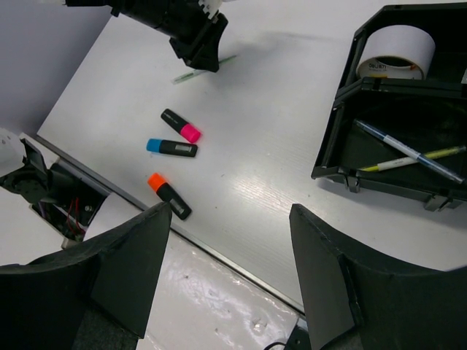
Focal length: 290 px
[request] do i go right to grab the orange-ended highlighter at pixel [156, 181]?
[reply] No
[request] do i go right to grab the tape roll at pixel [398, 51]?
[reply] Yes
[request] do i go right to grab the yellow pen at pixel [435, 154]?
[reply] Yes
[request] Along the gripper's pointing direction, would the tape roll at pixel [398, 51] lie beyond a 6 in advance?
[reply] Yes
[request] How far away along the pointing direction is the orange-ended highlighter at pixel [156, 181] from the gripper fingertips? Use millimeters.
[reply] 233 mm
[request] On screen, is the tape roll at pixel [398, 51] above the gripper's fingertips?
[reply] Yes
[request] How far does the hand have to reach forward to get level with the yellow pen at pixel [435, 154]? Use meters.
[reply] 0.167 m
